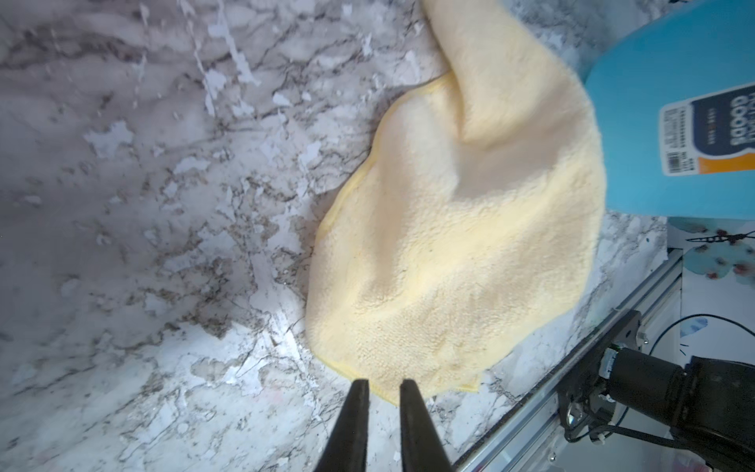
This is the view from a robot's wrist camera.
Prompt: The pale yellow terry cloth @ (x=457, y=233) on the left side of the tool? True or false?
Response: false

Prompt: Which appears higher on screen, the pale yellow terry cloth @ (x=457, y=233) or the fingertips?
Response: the pale yellow terry cloth @ (x=457, y=233)

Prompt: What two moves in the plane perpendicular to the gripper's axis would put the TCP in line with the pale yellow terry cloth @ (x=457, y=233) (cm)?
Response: right by 4.1 cm, up by 2.7 cm

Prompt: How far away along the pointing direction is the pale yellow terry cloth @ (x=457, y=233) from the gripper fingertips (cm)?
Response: ~6.6 cm

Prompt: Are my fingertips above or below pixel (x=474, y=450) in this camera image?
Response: above

